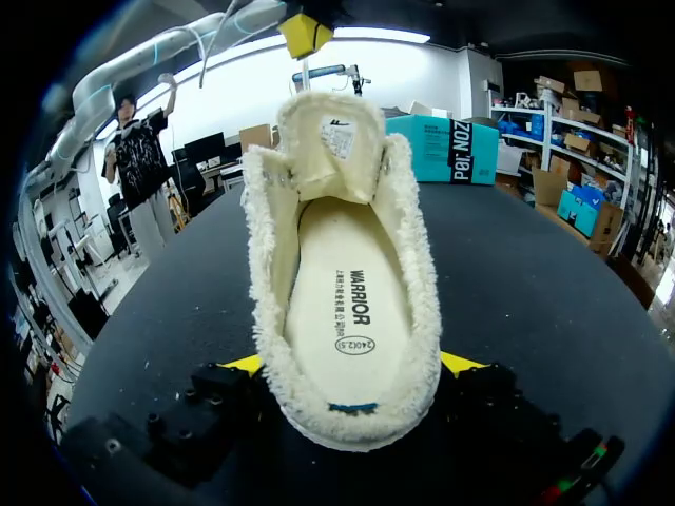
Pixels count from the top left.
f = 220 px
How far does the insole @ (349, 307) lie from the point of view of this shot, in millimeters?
106 millimeters
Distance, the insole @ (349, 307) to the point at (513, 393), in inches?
3.2 inches
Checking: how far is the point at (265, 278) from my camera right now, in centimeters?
8.4 centimeters
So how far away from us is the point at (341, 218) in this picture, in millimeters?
151 millimeters
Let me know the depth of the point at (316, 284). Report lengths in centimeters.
11.7 centimeters
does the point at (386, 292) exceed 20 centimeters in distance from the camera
nope
